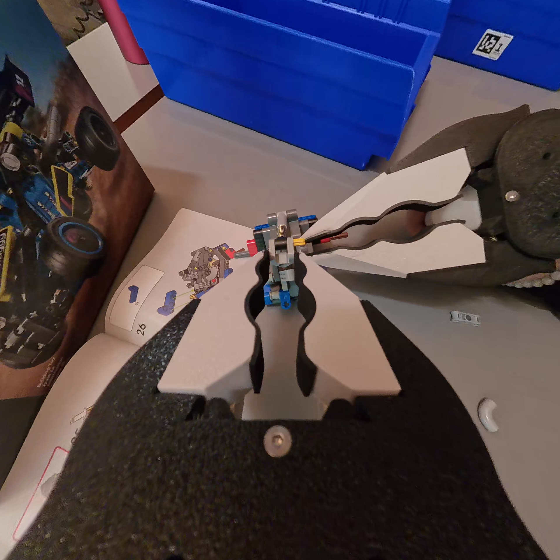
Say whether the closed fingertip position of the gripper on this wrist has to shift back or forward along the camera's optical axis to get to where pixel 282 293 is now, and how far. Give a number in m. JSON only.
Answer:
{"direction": "forward", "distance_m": 0.025}

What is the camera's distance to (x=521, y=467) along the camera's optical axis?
0.17 metres

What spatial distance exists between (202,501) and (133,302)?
171mm

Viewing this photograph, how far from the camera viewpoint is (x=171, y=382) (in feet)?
0.21

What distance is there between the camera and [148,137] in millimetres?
271

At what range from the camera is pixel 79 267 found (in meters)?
0.16

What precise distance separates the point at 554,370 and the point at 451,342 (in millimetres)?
82

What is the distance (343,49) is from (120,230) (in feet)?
0.73

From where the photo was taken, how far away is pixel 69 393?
0.16 m

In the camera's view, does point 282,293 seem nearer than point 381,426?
No

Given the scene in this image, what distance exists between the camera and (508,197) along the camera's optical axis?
0.12m

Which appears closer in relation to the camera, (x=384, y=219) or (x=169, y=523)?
(x=169, y=523)

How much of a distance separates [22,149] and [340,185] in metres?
0.24

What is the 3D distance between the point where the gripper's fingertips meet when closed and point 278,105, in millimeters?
184

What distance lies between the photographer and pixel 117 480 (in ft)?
0.14

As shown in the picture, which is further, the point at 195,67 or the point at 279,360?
the point at 195,67

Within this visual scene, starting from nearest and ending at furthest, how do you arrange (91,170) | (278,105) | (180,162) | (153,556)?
(153,556) → (91,170) → (278,105) → (180,162)

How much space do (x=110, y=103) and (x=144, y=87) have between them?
0.158 ft

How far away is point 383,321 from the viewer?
8.6 centimetres

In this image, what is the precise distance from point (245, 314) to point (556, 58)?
611 mm

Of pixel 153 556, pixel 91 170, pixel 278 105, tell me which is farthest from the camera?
pixel 278 105

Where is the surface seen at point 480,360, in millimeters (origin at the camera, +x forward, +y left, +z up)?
(192, -164, -66)

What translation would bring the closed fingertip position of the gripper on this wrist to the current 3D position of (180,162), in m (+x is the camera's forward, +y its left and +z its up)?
(0.106, 0.109, 0.116)

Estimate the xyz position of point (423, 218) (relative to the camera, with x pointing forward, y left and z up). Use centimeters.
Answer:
(17.6, -10.7, 4.6)

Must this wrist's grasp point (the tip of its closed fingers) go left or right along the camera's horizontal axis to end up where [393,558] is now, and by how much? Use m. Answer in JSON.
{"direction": "right", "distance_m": 0.018}

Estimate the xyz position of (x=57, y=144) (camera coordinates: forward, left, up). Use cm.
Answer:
(13.7, 13.0, 7.9)

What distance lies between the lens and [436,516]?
0.04 meters
